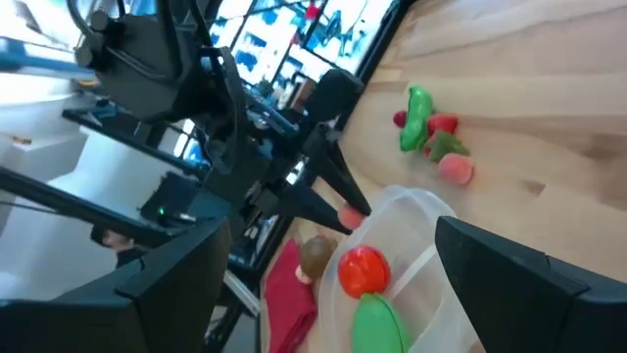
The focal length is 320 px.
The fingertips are 0.169m off the table.
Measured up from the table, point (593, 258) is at 0.000m.
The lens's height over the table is 0.216m.
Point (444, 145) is 0.024m above the table.
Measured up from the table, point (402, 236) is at 0.015m.
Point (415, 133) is 0.023m above the table.
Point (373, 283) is 0.035m above the table.
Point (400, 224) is 0.024m above the table.
